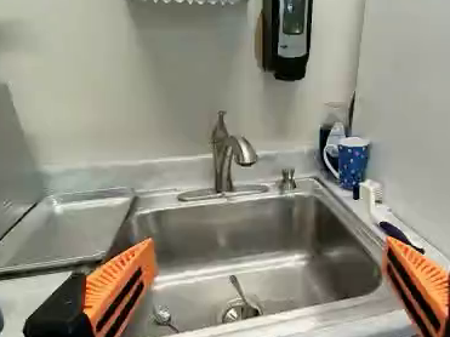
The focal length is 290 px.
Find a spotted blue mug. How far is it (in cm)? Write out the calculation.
Pixel: (354, 149)
Edges: (340, 184), (349, 137)
Apparent size = sqrt((349 - 340)^2 + (184 - 137)^2) = 48 px
Physical size ≈ 13.9 cm
Depth = focal length * physical size / apparent size = 290 * 13.9 / 48 = 84.0 cm
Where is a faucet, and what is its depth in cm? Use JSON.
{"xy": [222, 163], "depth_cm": 77.9}
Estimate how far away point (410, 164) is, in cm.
67.4
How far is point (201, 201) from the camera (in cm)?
80.7
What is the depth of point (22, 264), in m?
0.562
